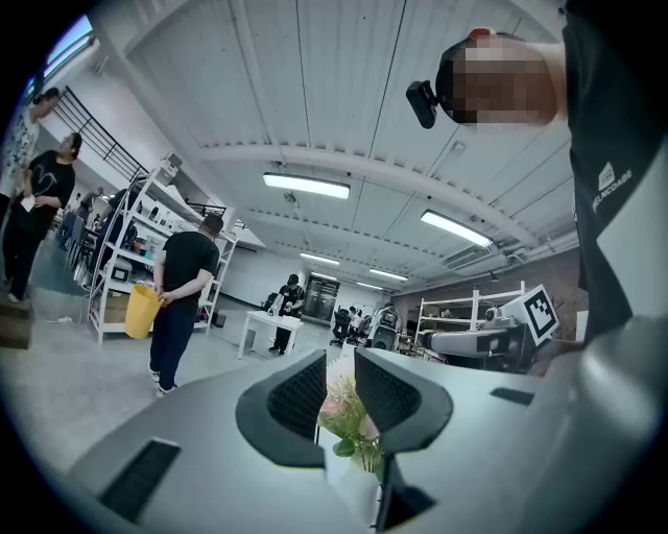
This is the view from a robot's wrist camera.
Determine whether the spot at pixel 255,221 is positioned farther from the camera than the spot at pixel 246,169.
Answer:
yes
Compute the depth of the spot at pixel 302,235 in camera coordinates. [centimetres]
Answer:
419 cm
Find the depth of the spot at pixel 248,263. [centimetres]
Answer:
495 cm
